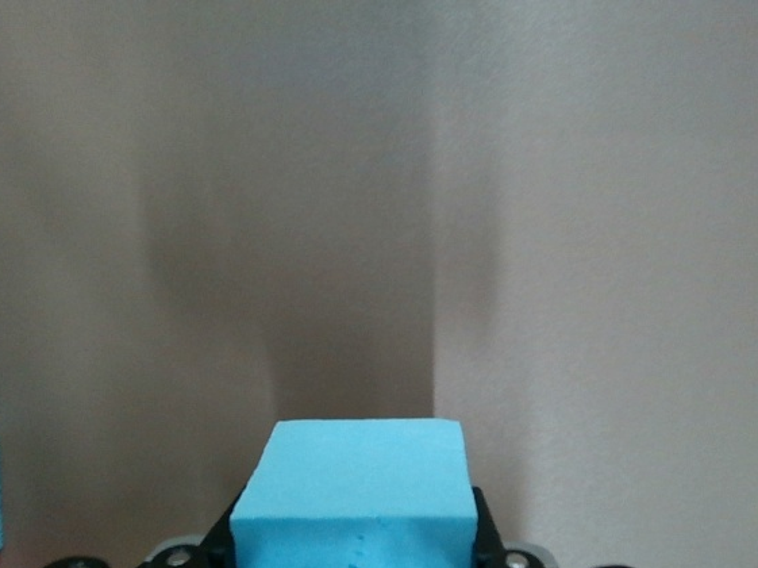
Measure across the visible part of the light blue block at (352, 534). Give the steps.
Physical span ≈ 5.6 cm
Endpoints: (233, 534), (474, 534)
Span in pixels = 474 − 233 = 241 px
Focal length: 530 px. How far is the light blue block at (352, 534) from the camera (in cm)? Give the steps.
Distance = focal length × physical span ÷ span in pixels = 530 × 5.6 ÷ 241 = 12.3 cm
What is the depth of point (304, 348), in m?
0.228
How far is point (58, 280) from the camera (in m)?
0.230
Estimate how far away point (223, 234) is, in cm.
22.2
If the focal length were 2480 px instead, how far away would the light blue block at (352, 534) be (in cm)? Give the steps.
Distance = focal length × physical span ÷ span in pixels = 2480 × 5.6 ÷ 241 = 57.6 cm
